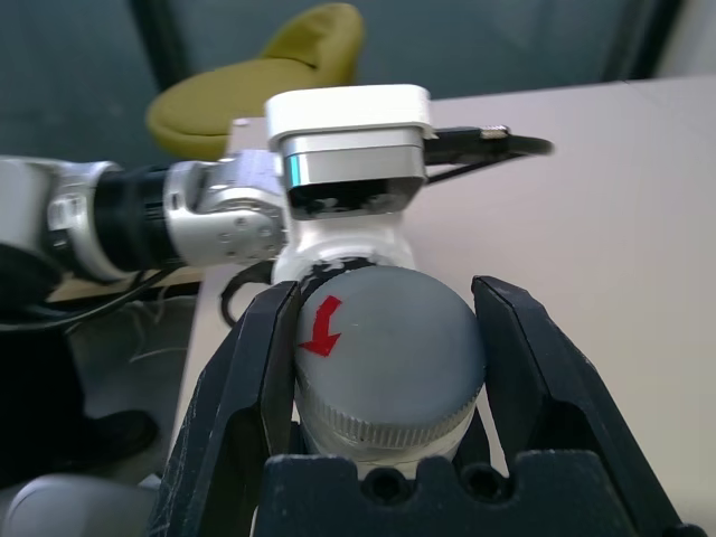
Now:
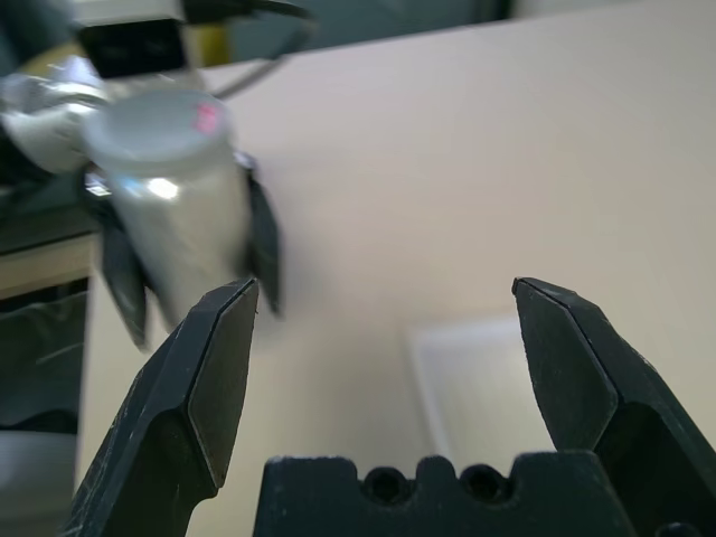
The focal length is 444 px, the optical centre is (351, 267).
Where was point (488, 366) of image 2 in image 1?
out of view
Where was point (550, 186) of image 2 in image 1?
out of view
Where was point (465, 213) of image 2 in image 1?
[638, 334]
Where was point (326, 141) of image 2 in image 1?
[464, 212]
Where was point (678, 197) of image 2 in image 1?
out of view
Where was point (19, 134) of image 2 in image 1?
[176, 228]
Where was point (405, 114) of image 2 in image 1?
[555, 188]
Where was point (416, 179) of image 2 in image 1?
[572, 277]
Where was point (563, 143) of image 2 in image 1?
out of view
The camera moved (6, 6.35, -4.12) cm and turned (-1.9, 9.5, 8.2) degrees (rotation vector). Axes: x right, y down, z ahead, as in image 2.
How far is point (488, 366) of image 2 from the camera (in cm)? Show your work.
Same point in image 1: out of view, so can't triangulate
Depth: about 29.3 cm
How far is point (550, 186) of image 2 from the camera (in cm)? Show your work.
Same point in image 1: out of view, so can't triangulate
Depth: about 44.0 cm
